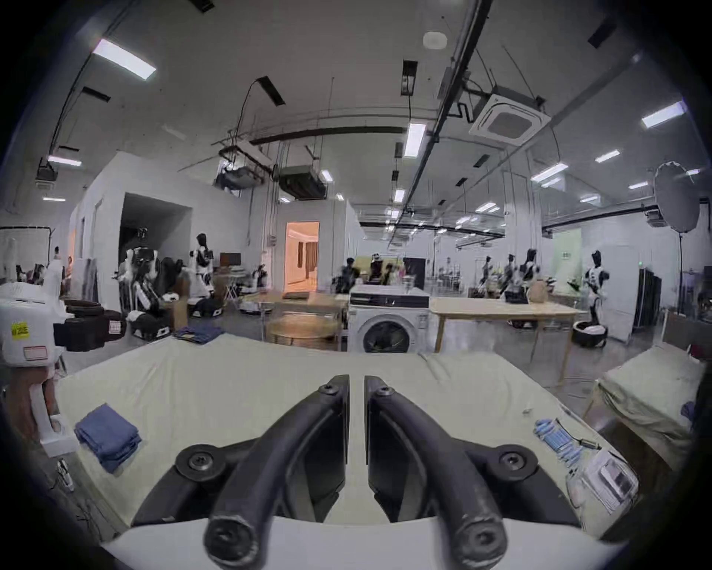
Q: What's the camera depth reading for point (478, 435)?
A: 0.45 metres
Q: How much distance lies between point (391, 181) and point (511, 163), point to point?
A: 4.94 metres
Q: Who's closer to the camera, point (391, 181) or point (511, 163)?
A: point (511, 163)
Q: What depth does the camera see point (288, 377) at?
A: 0.79 metres
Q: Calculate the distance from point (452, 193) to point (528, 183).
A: 3.62 metres
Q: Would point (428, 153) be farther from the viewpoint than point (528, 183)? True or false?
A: false
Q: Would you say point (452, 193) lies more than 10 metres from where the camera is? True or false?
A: false
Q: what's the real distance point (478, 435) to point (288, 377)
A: 0.73 metres
